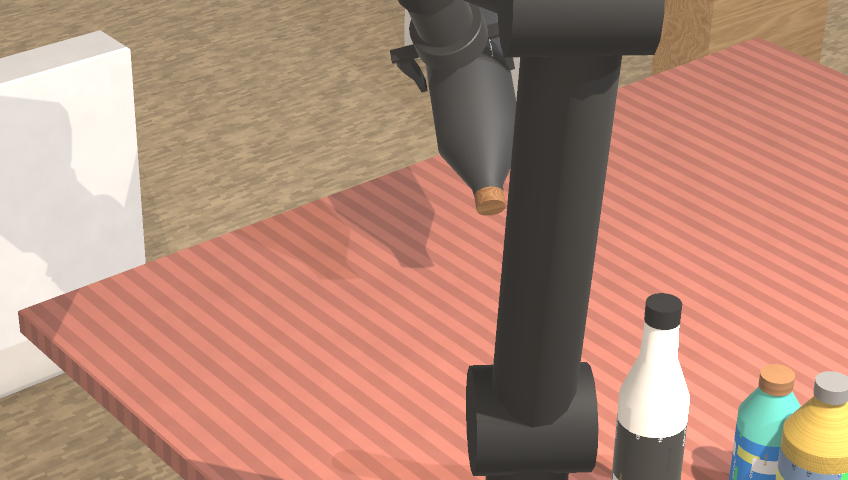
Q: What's the distance between the bottle at 653,400 and the spot at pixel 491,236?
A: Close to 0.56 meters.
Q: Roughly how far is the spot at pixel 622,448 from the spot at pixel 476,455 in the actual scene?
A: 0.19 meters or so.
Q: What's the z-distance of the bottle at 653,400 from the camera?
A: Around 1.49 meters.
Q: Measure the spot at pixel 647,39 to the spot at pixel 589,217, straight line.
A: I'd say 0.17 meters.
Q: Which would the camera see as farther away: the spot at pixel 622,448 or the spot at pixel 589,217?
A: Farther: the spot at pixel 622,448
Q: Camera-to-spot at pixel 105,94 range?
A: The spot at pixel 105,94 sits about 2.79 meters away.
Q: Looking at this photo, what's the depth of the spot at pixel 476,455?
A: About 1.39 meters from the camera.
